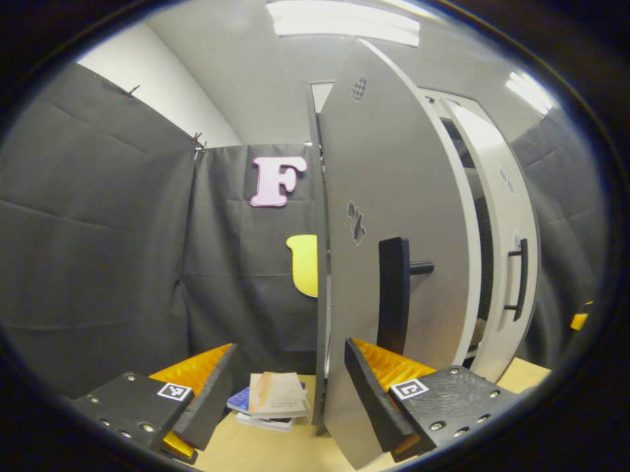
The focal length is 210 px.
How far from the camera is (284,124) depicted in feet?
8.68

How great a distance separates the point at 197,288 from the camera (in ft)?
2.79

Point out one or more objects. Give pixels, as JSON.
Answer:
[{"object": "wooden table", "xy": [272, 452]}]

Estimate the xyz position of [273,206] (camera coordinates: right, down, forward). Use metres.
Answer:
(-0.209, -0.172, 1.056)

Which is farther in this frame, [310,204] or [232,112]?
[232,112]

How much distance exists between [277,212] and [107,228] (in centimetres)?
79.0

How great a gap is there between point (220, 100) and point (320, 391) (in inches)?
122.52

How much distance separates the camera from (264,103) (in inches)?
84.85

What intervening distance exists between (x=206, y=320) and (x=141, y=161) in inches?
34.94

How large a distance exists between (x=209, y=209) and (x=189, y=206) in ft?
0.39

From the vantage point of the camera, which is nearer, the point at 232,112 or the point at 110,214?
the point at 110,214

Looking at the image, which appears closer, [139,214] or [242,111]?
[139,214]

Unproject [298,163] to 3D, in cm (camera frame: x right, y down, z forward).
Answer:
(-8.5, -48.3, 116.1)

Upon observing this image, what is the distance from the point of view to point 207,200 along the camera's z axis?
97.8cm

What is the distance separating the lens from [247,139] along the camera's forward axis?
9.745ft

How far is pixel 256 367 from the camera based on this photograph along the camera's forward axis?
817 mm

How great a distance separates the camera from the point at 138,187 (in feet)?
2.00

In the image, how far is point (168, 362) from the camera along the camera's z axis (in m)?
0.59
